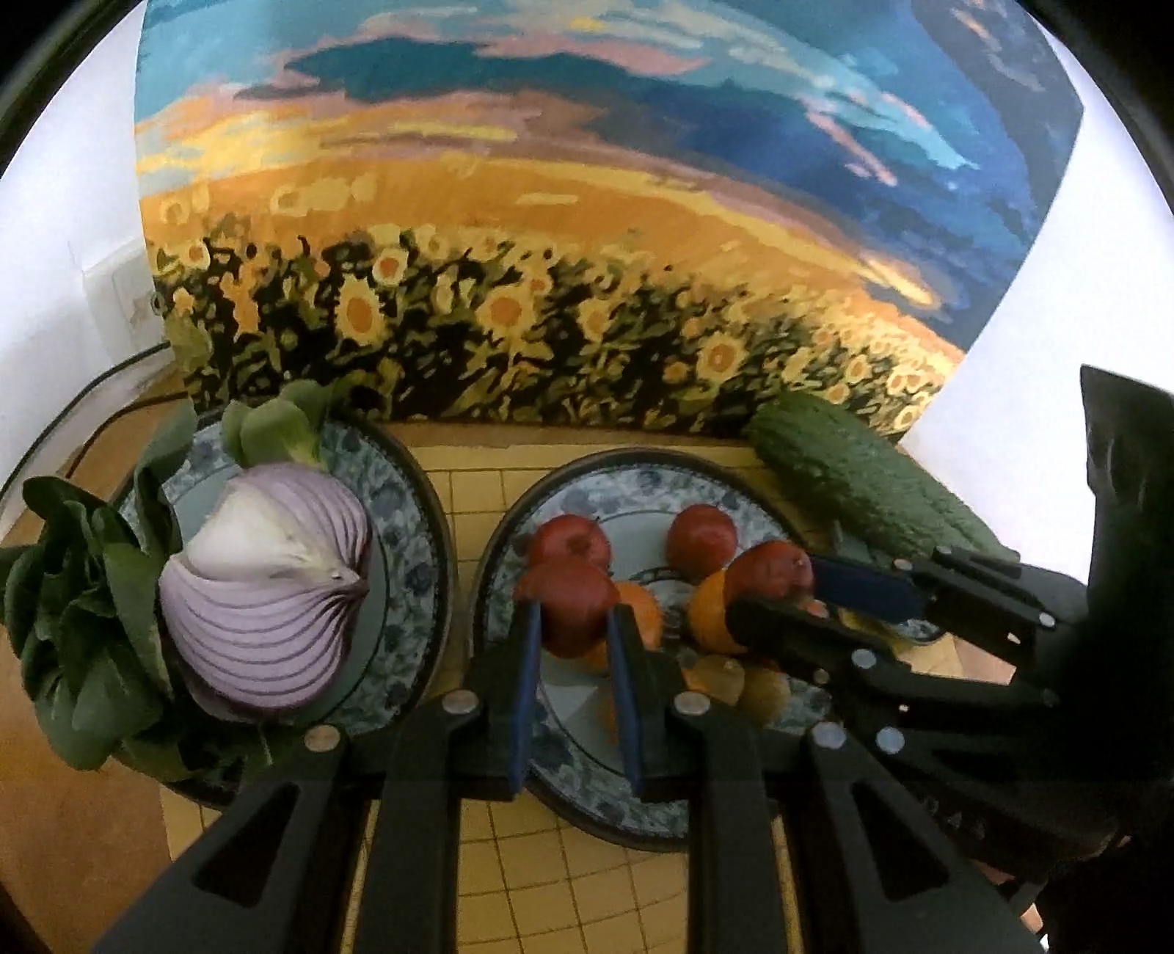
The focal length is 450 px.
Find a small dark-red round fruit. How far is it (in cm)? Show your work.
Position in the image: (703, 534)
Edges: (679, 571), (722, 511)
Span in pixels = √((722 - 679)² + (571 - 511)²) = 74 px
Actual span ≈ 3.2 cm
Depth = focal length · actual span / span in pixels = 450 · 3.2 / 74 = 19.5 cm
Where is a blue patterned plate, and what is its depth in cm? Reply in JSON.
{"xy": [633, 492], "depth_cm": 20.9}
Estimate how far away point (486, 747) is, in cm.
7.1
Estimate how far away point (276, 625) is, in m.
0.10
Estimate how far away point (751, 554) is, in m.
0.14
